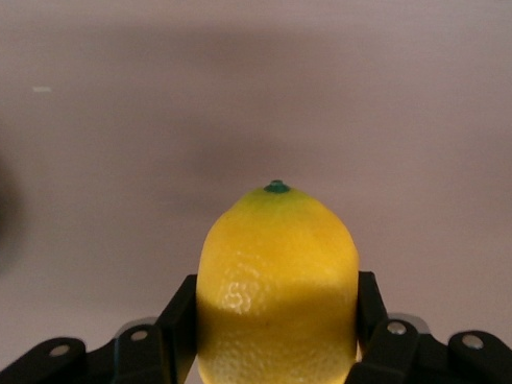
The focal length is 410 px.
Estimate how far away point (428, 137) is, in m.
0.334
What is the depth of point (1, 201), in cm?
37.4
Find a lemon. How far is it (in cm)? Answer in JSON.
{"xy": [278, 271], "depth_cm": 12.0}
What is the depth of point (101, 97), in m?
0.339
